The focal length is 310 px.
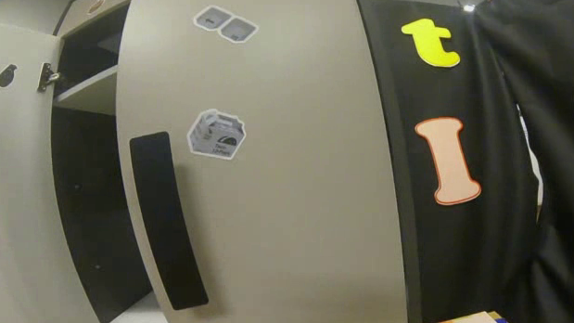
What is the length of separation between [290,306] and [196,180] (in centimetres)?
15.6

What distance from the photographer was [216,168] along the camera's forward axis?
0.811 feet

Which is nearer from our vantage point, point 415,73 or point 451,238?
point 451,238

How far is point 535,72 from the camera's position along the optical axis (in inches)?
27.08

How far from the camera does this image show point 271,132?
265mm

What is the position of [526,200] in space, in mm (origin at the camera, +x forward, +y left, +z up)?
(762, -815, -105)

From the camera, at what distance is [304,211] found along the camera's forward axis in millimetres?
262

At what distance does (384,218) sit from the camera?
0.922ft

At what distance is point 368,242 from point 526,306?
971 millimetres

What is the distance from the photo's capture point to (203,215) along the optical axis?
0.777 ft

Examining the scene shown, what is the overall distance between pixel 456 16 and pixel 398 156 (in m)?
1.197

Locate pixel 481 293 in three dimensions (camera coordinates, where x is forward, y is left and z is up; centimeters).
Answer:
(74.0, -66.1, -48.4)

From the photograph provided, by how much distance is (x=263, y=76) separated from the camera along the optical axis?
10.66 inches

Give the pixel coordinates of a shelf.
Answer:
(140, 322)

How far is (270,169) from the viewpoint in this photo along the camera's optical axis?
0.260 metres

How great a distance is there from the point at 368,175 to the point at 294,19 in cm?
20.7

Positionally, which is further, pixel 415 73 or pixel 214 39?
pixel 415 73

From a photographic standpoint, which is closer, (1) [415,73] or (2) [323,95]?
(2) [323,95]
